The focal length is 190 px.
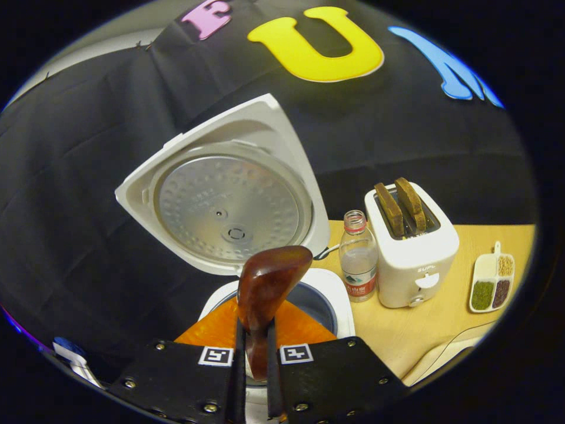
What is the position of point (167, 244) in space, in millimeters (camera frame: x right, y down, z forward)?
(-155, 51, 219)

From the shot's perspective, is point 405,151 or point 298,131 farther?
point 298,131

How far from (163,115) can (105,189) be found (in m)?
0.42

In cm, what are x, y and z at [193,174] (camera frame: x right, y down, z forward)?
(-8.3, -4.1, 16.1)

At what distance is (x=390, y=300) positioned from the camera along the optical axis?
25.6cm

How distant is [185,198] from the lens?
18.1cm

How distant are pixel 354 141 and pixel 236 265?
1.396 feet

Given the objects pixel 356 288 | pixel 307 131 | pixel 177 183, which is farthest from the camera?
pixel 307 131

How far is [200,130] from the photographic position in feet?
0.43

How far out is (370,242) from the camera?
23.7 centimetres

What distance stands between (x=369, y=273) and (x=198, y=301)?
981 millimetres

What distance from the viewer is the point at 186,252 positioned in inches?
9.27

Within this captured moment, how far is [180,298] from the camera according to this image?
0.80 m

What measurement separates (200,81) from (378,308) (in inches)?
34.66

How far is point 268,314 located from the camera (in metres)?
0.09

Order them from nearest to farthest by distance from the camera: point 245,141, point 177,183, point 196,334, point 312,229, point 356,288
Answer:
1. point 196,334
2. point 245,141
3. point 177,183
4. point 312,229
5. point 356,288

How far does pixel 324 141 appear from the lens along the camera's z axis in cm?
46.3

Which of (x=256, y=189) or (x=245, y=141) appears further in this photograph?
(x=256, y=189)

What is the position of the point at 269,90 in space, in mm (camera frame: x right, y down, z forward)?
(-19, -375, 412)

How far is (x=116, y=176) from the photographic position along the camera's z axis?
51.6 centimetres

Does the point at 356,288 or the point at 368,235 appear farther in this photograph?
the point at 356,288

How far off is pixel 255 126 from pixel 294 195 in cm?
8.4

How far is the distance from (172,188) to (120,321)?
977 millimetres
